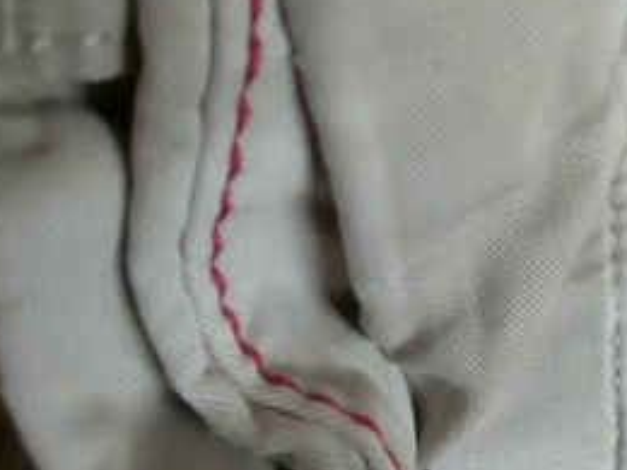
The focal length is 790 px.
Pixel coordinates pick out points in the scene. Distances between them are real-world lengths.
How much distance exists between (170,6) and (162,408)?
4.8cm

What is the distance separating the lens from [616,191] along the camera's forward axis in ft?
0.437

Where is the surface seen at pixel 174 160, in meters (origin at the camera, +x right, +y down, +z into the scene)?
(-0.016, -0.009, 0.094)

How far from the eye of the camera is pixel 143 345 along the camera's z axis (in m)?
0.094

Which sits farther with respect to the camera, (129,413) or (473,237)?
(473,237)

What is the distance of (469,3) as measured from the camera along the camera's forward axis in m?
0.111

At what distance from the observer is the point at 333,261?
0.370 feet

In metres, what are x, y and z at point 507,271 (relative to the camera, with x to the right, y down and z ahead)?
(0.030, 0.006, 0.121)

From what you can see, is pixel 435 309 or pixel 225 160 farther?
pixel 435 309

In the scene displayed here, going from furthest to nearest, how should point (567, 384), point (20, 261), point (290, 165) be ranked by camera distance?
point (567, 384) → point (290, 165) → point (20, 261)

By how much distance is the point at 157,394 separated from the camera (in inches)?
3.74

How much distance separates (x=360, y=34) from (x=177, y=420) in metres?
0.056

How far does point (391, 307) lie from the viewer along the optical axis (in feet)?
0.375

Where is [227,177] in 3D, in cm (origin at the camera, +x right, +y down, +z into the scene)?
(-1.1, -0.7, 9.9)

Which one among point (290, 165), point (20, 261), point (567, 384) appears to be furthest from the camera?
point (567, 384)

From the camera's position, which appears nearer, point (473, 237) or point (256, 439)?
point (256, 439)

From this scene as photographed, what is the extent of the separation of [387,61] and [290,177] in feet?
0.069

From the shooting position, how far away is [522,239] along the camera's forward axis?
121mm

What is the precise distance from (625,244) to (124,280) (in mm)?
88

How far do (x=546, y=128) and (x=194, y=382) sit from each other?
65mm

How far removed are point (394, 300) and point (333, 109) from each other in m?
0.029

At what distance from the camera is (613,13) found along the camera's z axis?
4.76 inches

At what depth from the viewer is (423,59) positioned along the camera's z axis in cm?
11.0
